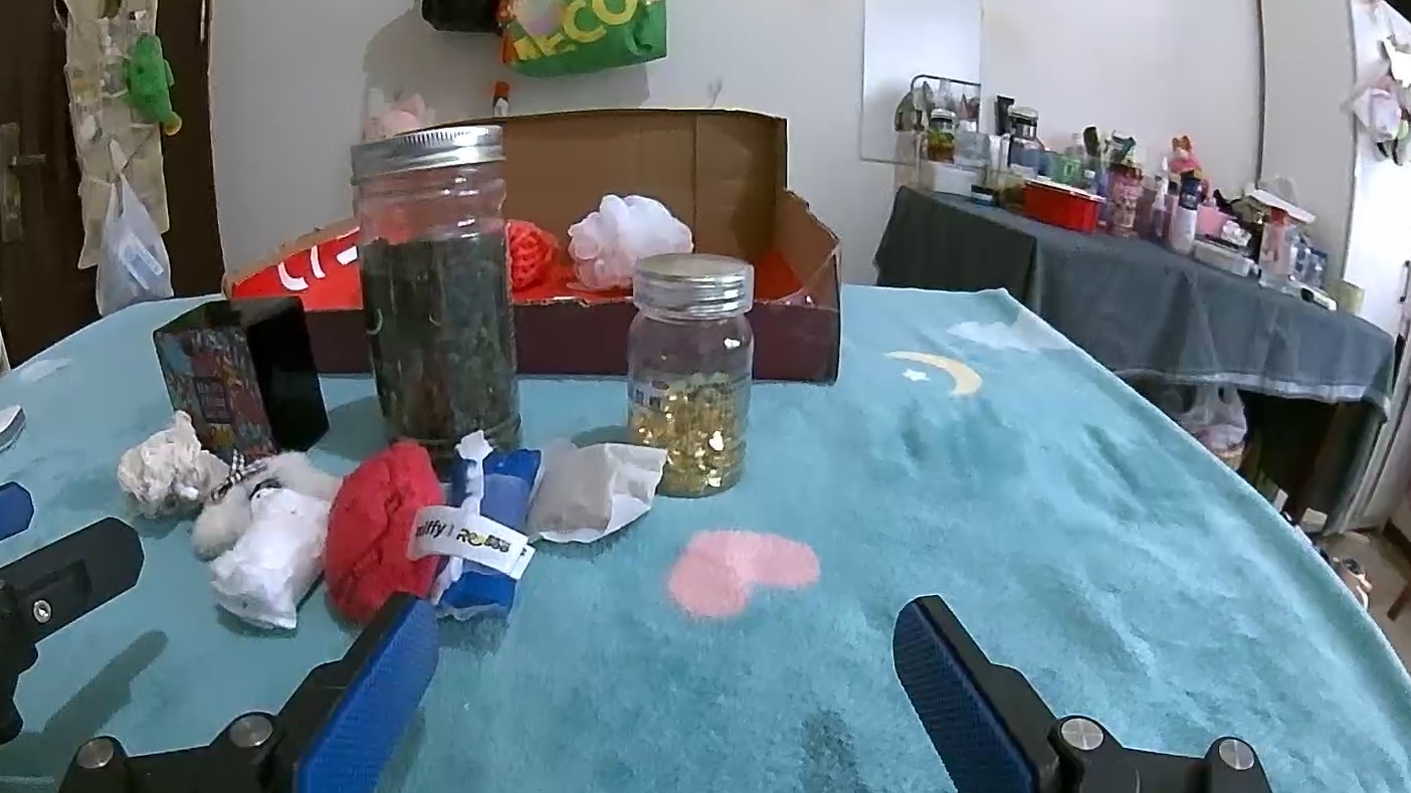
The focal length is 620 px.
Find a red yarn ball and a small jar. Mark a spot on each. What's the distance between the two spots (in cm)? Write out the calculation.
Red yarn ball: at (368, 563), depth: about 14.1 cm
Small jar: at (692, 332), depth: about 19.8 cm
Difference across the image: about 10.6 cm
Depth difference = 19.8 - 14.1 = 5.7 cm
Straight-line distance = sqrt(difference across the image^2 + depth difference^2) = sqrt(10.6^2 + 5.7^2) = 12.0 cm
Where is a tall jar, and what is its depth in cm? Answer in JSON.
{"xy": [429, 191], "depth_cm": 18.1}
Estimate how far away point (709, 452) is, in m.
0.217
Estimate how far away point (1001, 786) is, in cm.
6.4
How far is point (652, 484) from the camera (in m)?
0.207
